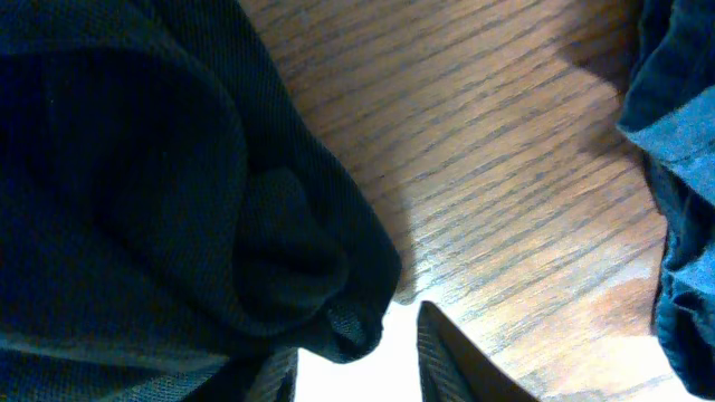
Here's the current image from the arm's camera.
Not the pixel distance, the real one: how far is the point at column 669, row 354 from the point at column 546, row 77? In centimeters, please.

11.1 centimeters.

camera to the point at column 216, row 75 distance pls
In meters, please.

0.073 meters.

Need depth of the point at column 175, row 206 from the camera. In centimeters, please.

7.0 centimeters.

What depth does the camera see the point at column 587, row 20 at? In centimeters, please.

8.7 centimeters.

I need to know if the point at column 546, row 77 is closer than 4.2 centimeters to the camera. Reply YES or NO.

NO.

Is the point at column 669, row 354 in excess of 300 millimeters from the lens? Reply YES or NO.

NO.

